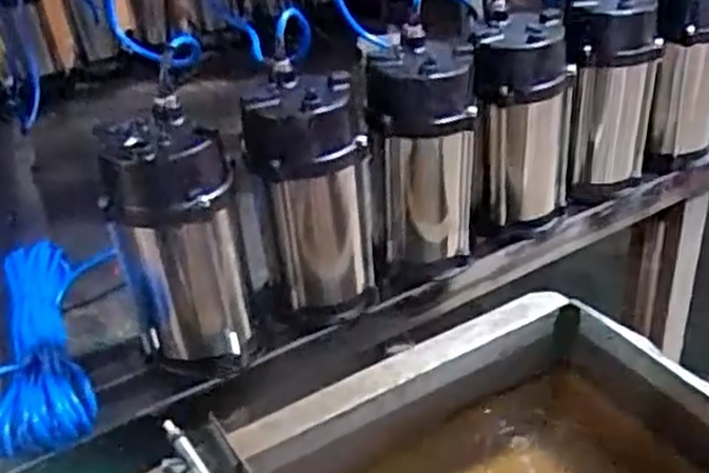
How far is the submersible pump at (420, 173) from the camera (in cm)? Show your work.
Edges: (413, 24), (432, 277)
Real size: about 30.1 cm
Size in the image = sqrt((432 - 413)^2 + (277 - 24)^2) = 254 px
Focal length: about 790 px
Depth = focal length * real size / size in the image = 790 * 30.1 / 254 = 93.6 cm
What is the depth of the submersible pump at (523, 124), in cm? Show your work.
Edges: (523, 14), (523, 231)
Real size: about 27.1 cm
Size in the image = 231 - 14 = 217 px
Depth = focal length * real size / size in the image = 790 * 27.1 / 217 = 98.7 cm
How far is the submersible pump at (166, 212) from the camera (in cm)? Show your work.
Edges: (164, 91), (204, 367)
Real size: about 28.5 cm
Size in the image = sqrt((204 - 164)^2 + (367 - 91)^2) = 279 px
Depth = focal length * real size / size in the image = 790 * 28.5 / 279 = 80.7 cm
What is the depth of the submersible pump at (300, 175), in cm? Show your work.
Edges: (281, 60), (342, 317)
Real size: about 29.5 cm
Size in the image = sqrt((342 - 281)^2 + (317 - 60)^2) = 264 px
Depth = focal length * real size / size in the image = 790 * 29.5 / 264 = 88.3 cm
